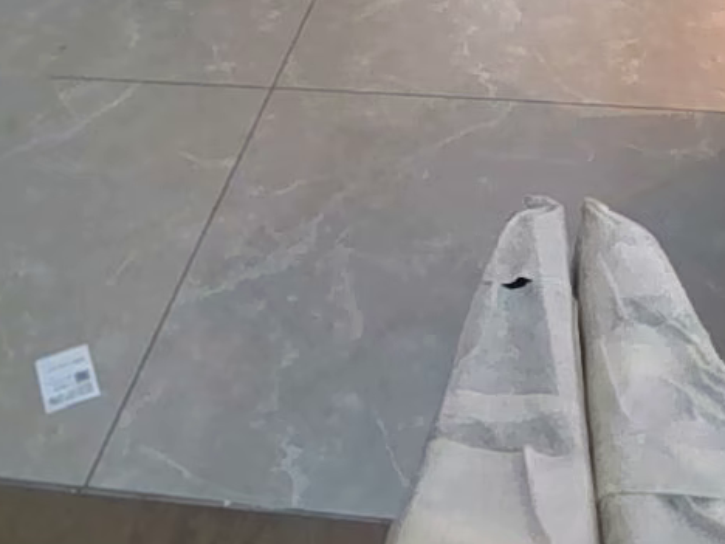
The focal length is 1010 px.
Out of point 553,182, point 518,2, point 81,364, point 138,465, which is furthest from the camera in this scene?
point 518,2

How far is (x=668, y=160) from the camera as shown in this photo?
1155 millimetres

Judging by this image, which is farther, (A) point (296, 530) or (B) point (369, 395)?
(B) point (369, 395)

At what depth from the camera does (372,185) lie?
3.849 feet

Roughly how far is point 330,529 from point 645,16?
2.908 ft

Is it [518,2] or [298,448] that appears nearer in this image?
[298,448]

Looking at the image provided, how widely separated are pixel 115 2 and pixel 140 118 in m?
0.313

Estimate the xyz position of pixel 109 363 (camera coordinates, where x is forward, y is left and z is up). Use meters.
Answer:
(1.012, 0.242, -0.090)

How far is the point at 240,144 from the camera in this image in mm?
1251

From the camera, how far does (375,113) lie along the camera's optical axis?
4.164ft

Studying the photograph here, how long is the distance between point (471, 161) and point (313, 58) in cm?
31.3

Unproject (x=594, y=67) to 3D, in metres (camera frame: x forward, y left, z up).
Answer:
(1.300, -0.303, 0.266)

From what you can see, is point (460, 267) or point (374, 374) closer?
point (374, 374)

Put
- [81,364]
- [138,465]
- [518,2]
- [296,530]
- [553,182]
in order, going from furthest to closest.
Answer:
[518,2] → [553,182] → [81,364] → [138,465] → [296,530]

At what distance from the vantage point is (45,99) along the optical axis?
4.465 ft

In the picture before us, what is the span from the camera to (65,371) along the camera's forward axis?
39.81 inches

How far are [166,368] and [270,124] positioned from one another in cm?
39.3

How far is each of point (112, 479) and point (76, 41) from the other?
2.502ft

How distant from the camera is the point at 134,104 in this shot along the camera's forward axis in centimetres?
133.2

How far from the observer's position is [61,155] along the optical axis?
1.267 m

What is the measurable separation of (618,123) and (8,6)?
91.5 cm

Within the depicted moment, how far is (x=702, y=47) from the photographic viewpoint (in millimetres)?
1313

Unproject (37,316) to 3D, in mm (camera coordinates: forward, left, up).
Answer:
(1069, 326, -47)
